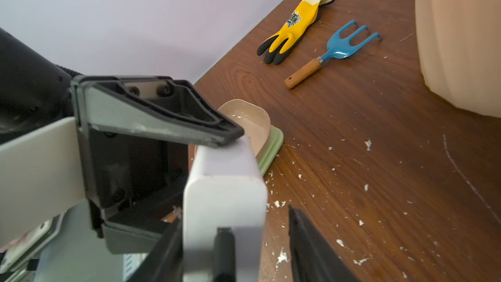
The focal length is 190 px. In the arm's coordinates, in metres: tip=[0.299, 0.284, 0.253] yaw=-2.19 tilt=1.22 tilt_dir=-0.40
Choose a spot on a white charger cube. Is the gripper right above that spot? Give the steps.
White charger cube: pixel (223, 196)
Spot straight below the gripper: (235, 223)
Offset right in the image ≈ 0.016 m (measured in the arm's xy plane; from this camera angle, the point appears left of the landing spot)
Offset up in the image ≈ 0.000 m
Image right, in the arm's axes = (cos(yaw), sin(yaw)) = (cos(-2.19), sin(-2.19)) = (-0.580, -0.814)
Image up, in the arm's axes = (-sin(yaw), cos(yaw)) = (0.814, -0.580)
Move = offset right × image right + offset up × image up = 0.016 × (-0.580, -0.814) + 0.000 × (0.814, -0.580) = (-0.009, -0.013) m
Goal = tip + move = (0.299, 0.284) + (-0.009, -0.013) = (0.290, 0.271) m
Length of the move = √((-0.009)² + (-0.013)²) = 0.016 m
Lined up (within 0.02 m)? 0.016 < 0.02, so yes
